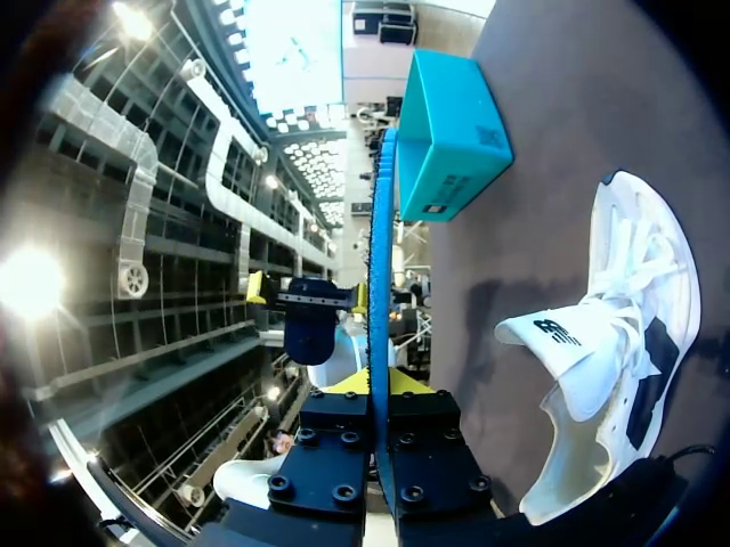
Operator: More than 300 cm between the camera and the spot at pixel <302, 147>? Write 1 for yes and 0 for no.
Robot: 1
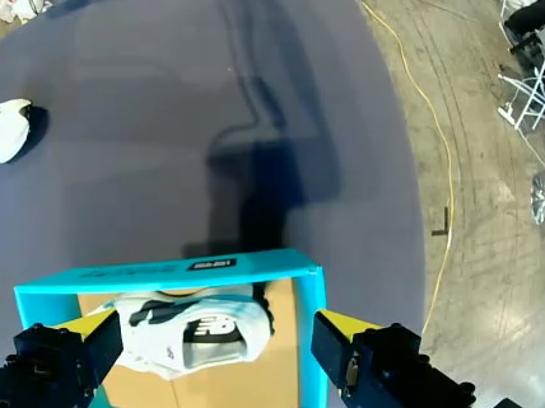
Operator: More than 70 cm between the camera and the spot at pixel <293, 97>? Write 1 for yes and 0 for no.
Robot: 0
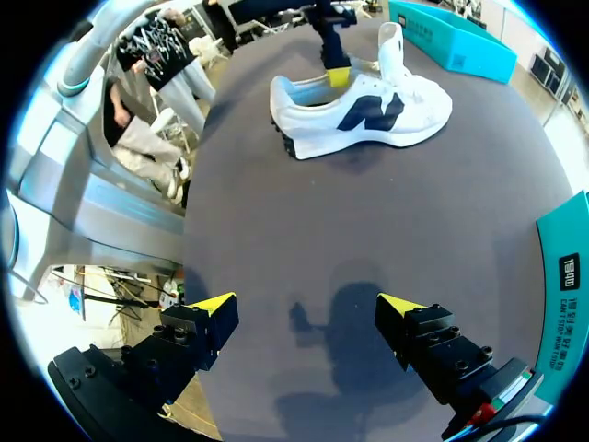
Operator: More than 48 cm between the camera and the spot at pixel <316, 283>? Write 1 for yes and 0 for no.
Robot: 0
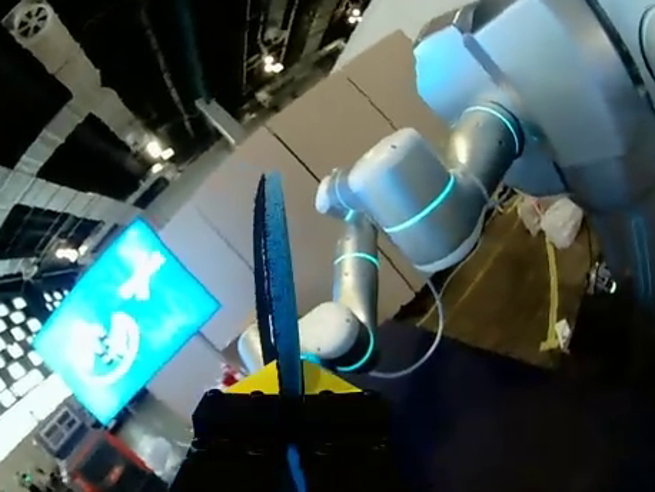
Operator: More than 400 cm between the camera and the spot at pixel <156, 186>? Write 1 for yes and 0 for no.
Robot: 1
